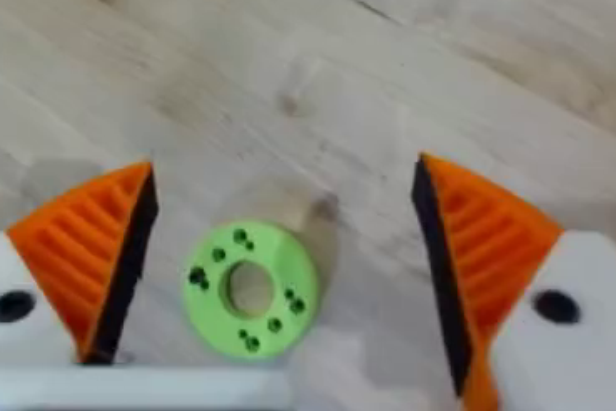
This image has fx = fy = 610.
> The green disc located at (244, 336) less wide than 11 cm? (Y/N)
Y
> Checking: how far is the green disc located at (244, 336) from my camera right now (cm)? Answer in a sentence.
Relative to the camera, the green disc located at (244, 336) sits at a depth of 38.9 cm.
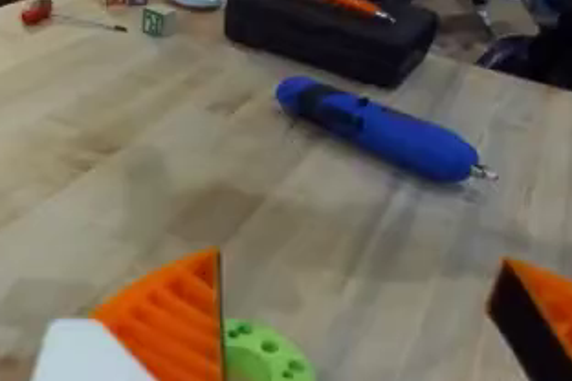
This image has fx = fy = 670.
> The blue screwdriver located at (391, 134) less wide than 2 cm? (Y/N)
N
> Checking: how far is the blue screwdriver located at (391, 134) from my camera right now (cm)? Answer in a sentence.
Relative to the camera, the blue screwdriver located at (391, 134) sits at a depth of 59.9 cm.
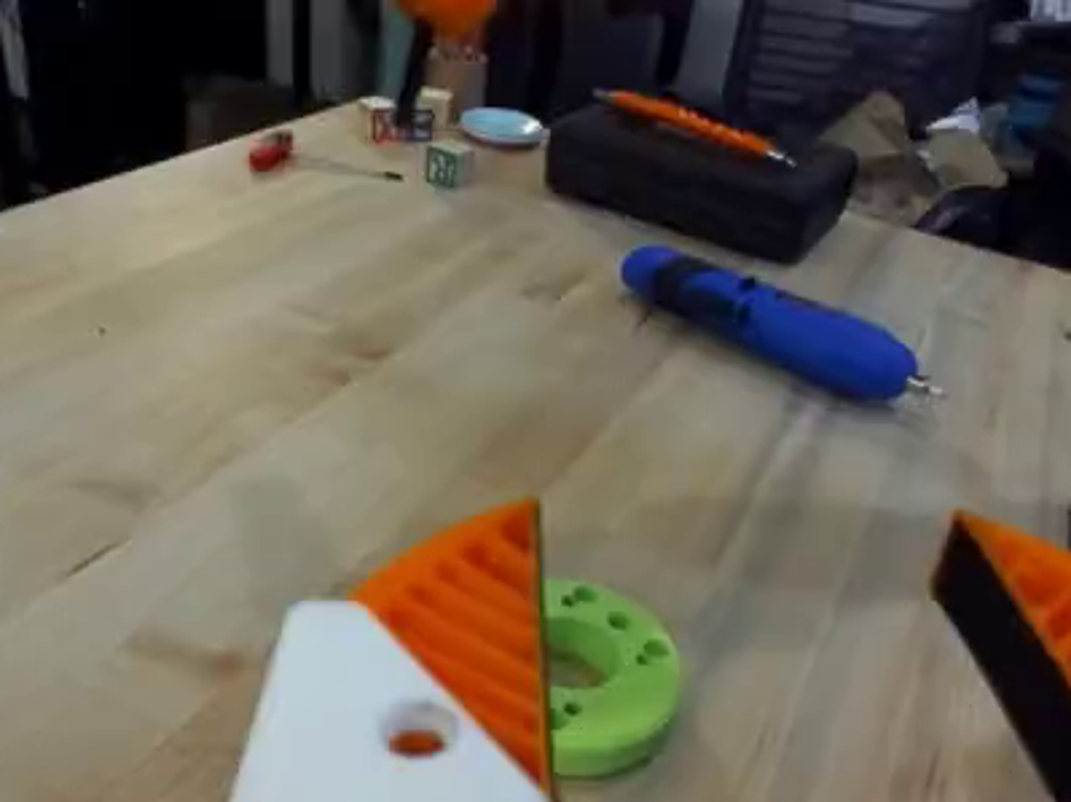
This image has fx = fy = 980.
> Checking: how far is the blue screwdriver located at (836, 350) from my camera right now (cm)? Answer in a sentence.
Relative to the camera, the blue screwdriver located at (836, 350) sits at a depth of 58.6 cm.
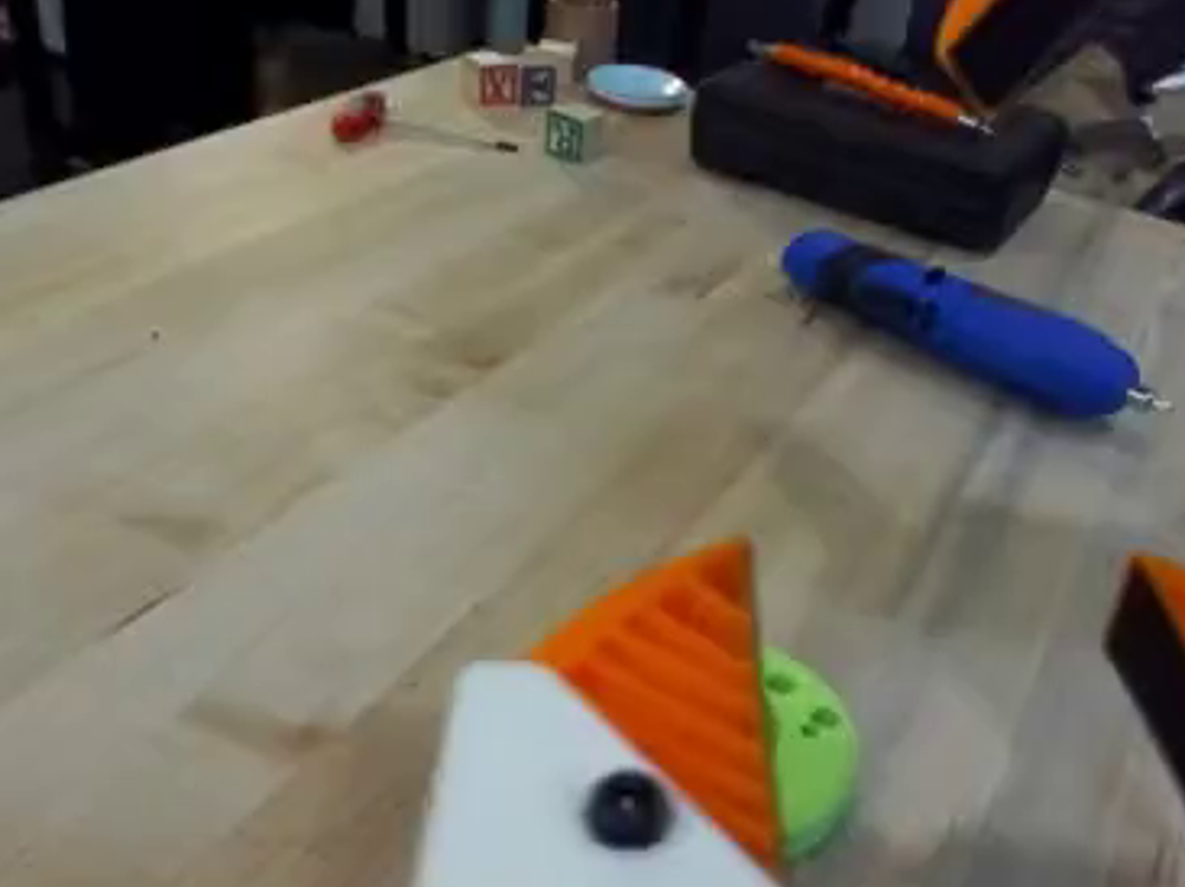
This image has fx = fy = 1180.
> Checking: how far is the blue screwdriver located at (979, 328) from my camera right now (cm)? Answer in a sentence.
Relative to the camera, the blue screwdriver located at (979, 328) sits at a depth of 60.2 cm.
